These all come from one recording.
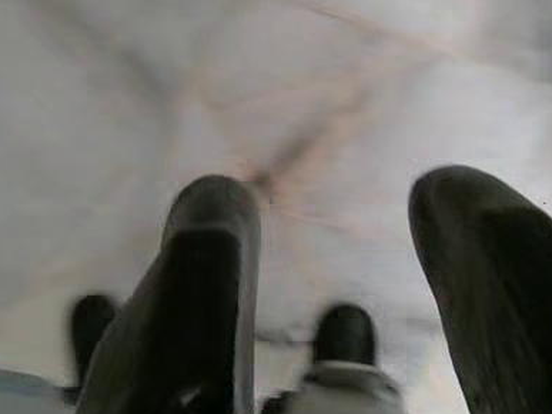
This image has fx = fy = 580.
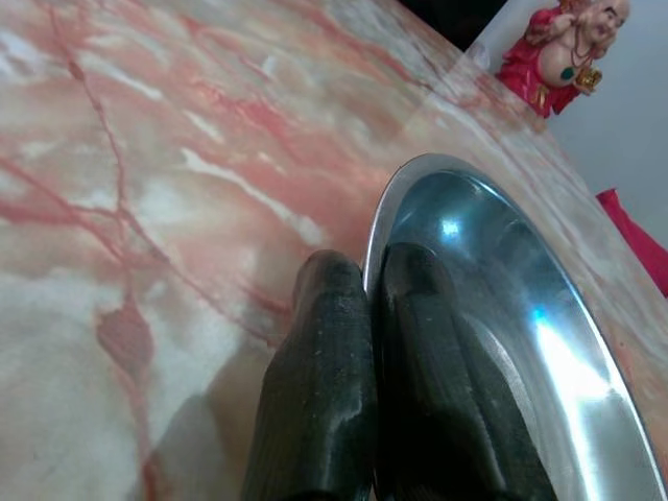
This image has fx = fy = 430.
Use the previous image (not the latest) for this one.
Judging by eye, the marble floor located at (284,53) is 0.67 m from the camera.
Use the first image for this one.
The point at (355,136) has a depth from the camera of 0.65 m.
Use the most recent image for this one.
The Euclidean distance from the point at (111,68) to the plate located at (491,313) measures 0.21 m.
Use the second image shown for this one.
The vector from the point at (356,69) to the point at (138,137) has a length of 0.25 m.
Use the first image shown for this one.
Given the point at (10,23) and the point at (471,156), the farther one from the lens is the point at (10,23).
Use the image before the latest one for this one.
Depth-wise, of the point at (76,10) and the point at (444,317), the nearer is the point at (444,317).
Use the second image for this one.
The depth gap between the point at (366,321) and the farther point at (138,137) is 0.10 m.
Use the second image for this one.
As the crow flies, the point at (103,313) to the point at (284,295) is 0.06 m.
